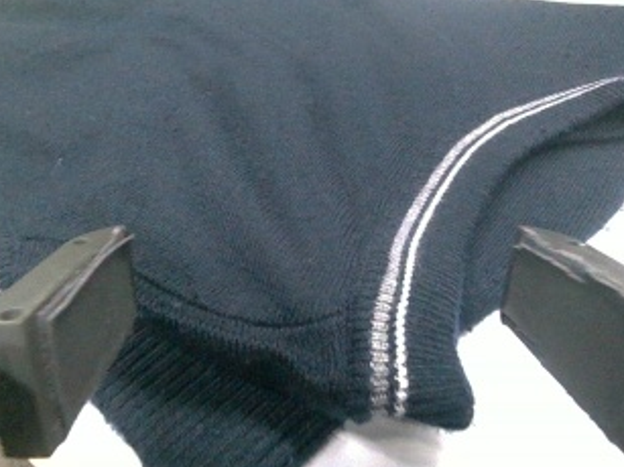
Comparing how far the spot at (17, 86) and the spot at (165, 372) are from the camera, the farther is the spot at (17, 86).
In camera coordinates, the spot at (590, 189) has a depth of 19 cm.
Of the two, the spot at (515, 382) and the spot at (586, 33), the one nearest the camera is the spot at (515, 382).
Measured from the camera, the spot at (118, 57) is 22 cm away.
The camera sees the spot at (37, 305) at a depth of 6 cm.
